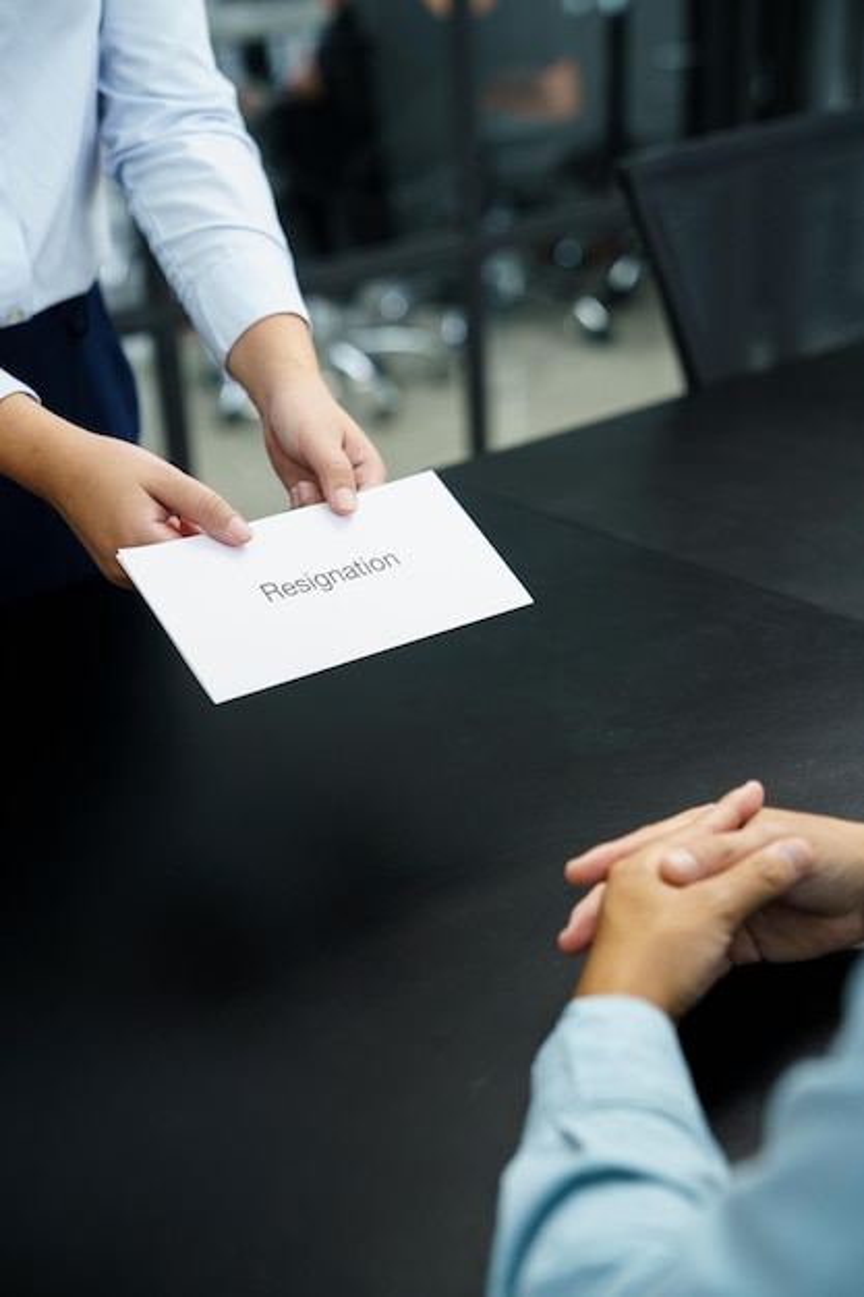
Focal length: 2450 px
Q: What's the distance to the shirt cuff near column 614, row 1061 from the camera position, in m?
A: 1.38m
Q: From the camera's viewpoint, is the spot at column 170, row 1092 closer in than the spot at column 94, row 655? (Y/N)
A: Y
Q: quick q: the spot at column 668, row 705 under 1m from the cam? (Y/N)
A: N
